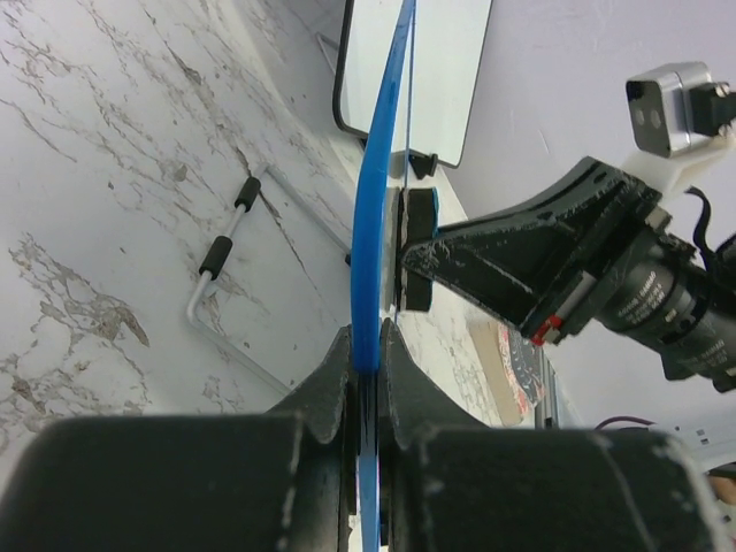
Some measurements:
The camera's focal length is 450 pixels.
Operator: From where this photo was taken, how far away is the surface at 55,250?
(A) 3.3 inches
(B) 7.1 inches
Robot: B
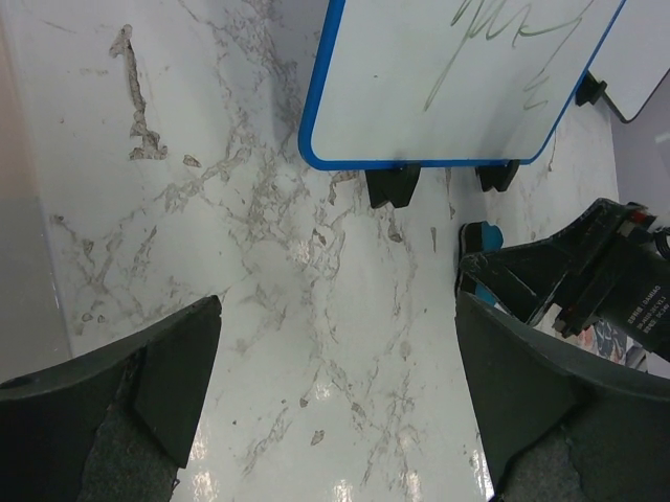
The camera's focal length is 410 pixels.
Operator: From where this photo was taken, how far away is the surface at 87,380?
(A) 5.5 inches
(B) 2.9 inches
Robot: B
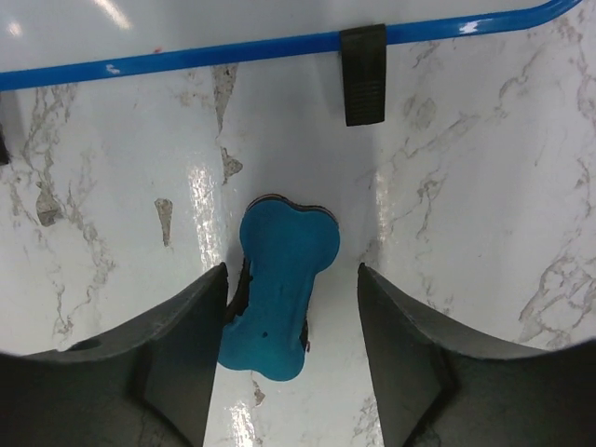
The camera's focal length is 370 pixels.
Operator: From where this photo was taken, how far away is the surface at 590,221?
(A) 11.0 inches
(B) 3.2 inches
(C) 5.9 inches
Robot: C
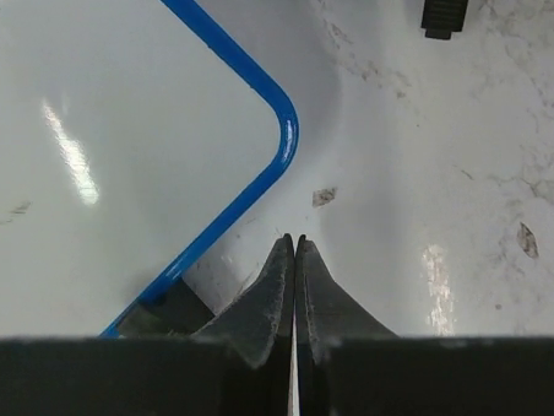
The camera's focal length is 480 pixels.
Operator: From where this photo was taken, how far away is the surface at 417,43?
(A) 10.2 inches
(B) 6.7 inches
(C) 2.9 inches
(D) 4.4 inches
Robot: B
